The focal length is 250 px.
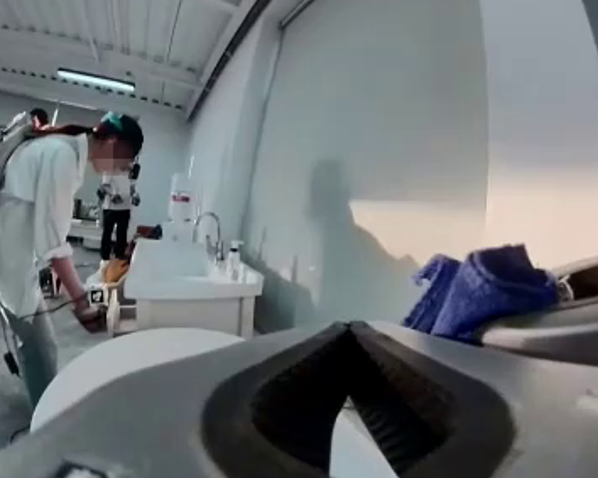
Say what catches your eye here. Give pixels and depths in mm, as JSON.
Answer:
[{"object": "cloth", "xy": [485, 287], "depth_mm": 86}]

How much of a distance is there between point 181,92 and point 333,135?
371.3cm

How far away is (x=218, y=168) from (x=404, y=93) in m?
1.504

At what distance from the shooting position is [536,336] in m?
0.068

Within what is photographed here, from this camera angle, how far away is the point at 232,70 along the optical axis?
1867mm

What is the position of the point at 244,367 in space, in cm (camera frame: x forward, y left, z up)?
(7.8, 1.8, -4.0)

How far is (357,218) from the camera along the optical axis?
2.794 feet

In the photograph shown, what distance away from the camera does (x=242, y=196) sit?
1.741m

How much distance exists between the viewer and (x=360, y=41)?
82.1 cm

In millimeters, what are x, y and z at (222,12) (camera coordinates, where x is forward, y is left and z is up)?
(1776, 792, 1985)

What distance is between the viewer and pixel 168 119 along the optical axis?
388.8 cm

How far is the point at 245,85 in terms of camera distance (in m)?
1.582

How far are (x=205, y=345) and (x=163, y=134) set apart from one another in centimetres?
422.1

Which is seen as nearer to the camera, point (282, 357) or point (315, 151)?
point (282, 357)

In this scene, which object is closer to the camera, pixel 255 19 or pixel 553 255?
pixel 553 255

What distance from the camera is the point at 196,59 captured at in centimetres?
284.5

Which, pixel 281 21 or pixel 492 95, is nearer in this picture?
pixel 492 95

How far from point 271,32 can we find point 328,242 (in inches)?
66.70
